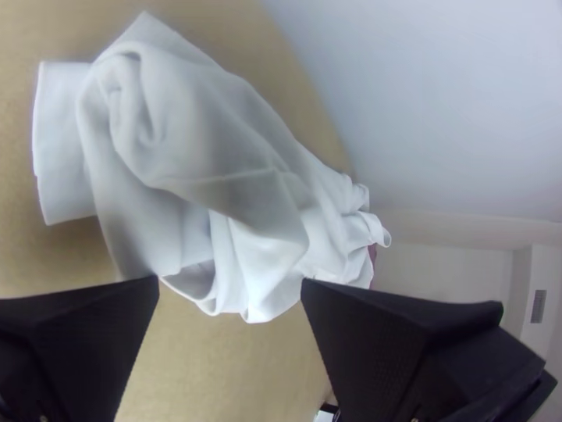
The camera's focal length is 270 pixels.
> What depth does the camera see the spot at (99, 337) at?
~5.4 cm
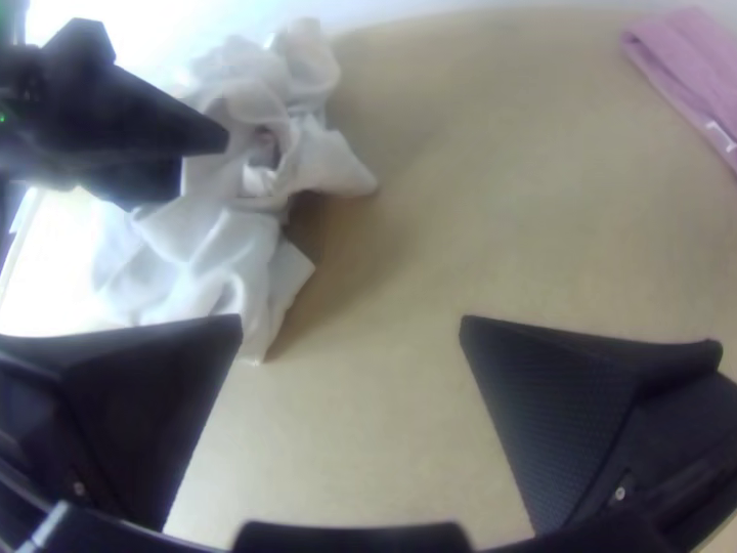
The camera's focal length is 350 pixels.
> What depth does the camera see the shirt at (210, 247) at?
~16.8 cm
